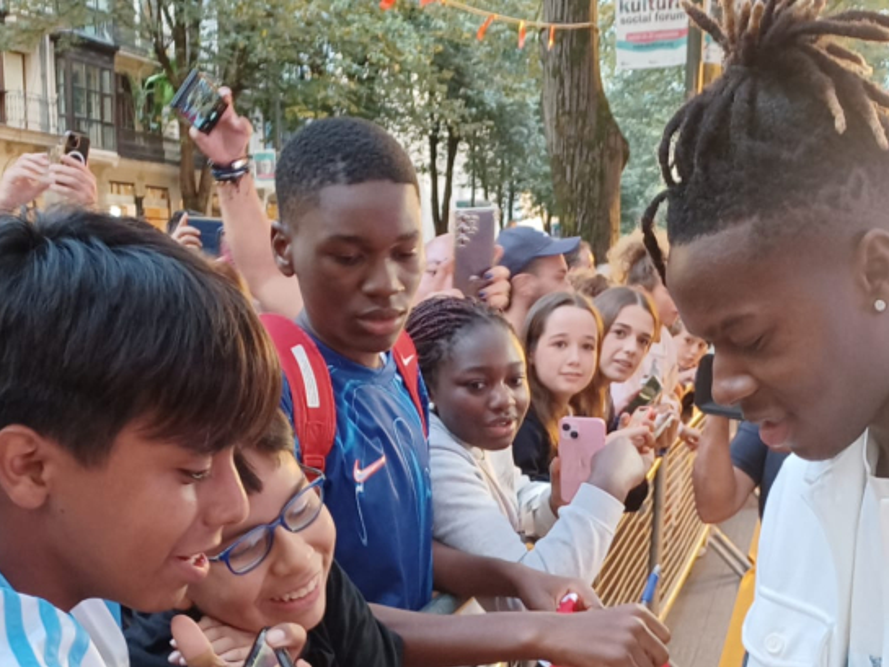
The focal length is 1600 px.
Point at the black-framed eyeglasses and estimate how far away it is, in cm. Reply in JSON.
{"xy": [286, 519], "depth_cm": 139.3}
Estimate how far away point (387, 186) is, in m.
1.76
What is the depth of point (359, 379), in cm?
175.1
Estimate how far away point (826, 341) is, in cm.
128.3
